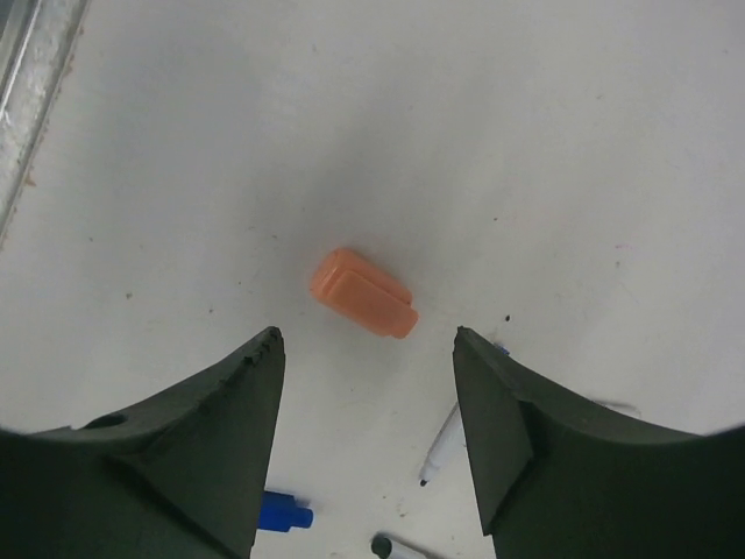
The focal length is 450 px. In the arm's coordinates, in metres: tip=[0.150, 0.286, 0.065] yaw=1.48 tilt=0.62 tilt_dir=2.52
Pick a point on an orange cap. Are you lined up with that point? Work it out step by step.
Orange cap: at (347, 284)
Where the gripper would land, going straight down: (345, 303)
Offset right in the image: about 0.001 m
Offset up in the image: about 0.007 m
Image right, in the arm's axes = (cos(yaw), sin(yaw)) = (cos(1.48), sin(1.48)) = (0.091, 0.996)
Image up, in the arm's axes = (-sin(yaw), cos(yaw)) = (-0.996, 0.091)
Move = offset right * image right + offset up * image up = 0.001 * (0.091, 0.996) + 0.007 * (-0.996, 0.091) = (-0.007, 0.002) m
Target = tip + move = (0.150, 0.286) + (-0.007, 0.002) = (0.143, 0.288) m
Length of the move = sqrt((-0.007)^2 + 0.002^2) = 0.007 m
Lined up (within 0.02 m)? 0.007 < 0.02, so yes
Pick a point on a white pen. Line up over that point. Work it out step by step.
White pen: at (451, 439)
Where the gripper would land, going straight down: (345, 303)
Offset right in the image: about 0.060 m
Offset up in the image: about -0.092 m
Image right, in the arm's axes = (cos(yaw), sin(yaw)) = (cos(1.48), sin(1.48)) = (0.091, 0.996)
Image up, in the arm's axes = (-sin(yaw), cos(yaw)) = (-0.996, 0.091)
Move = offset right * image right + offset up * image up = 0.060 * (0.091, 0.996) + (-0.092) * (-0.996, 0.091) = (0.097, 0.051) m
Target = tip + move = (0.150, 0.286) + (0.097, 0.051) = (0.247, 0.337) m
Length of the move = sqrt(0.097^2 + 0.051^2) = 0.110 m
Lined up before the move (within 0.02 m)? 0.110 >= 0.02, so no
